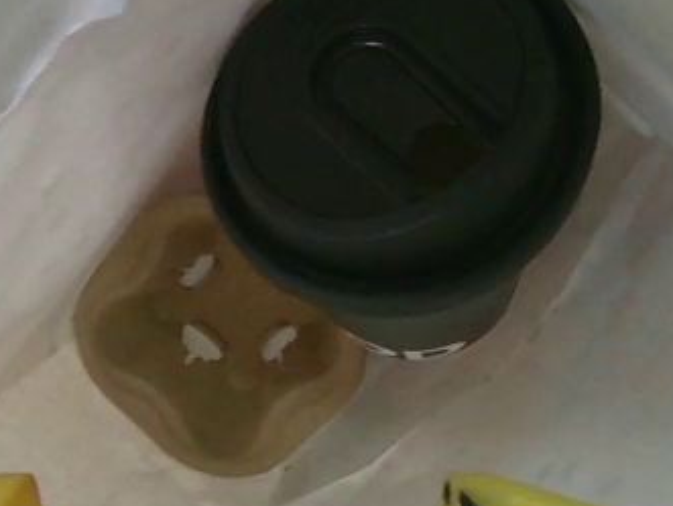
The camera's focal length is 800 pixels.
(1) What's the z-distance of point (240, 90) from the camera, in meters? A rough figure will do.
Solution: 0.17
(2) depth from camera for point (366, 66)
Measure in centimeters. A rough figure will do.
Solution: 17
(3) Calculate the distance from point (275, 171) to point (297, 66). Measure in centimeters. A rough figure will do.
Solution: 2
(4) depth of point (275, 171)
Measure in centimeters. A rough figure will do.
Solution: 17
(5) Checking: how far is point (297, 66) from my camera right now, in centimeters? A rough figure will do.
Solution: 17
